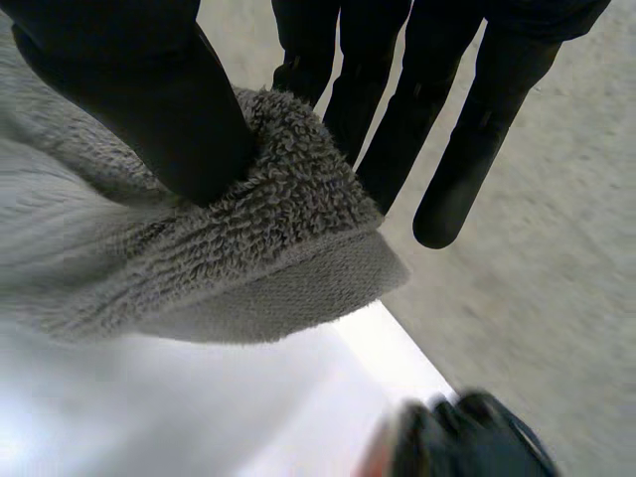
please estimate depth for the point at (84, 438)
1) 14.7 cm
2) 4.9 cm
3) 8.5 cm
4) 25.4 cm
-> 4)
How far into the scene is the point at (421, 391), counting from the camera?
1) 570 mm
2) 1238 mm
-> 1)
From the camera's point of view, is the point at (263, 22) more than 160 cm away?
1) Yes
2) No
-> 2)
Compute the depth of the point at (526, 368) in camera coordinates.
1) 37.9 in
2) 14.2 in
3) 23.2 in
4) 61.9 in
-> 3)
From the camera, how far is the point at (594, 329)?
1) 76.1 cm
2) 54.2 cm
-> 2)
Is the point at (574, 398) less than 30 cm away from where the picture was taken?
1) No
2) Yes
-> 1)
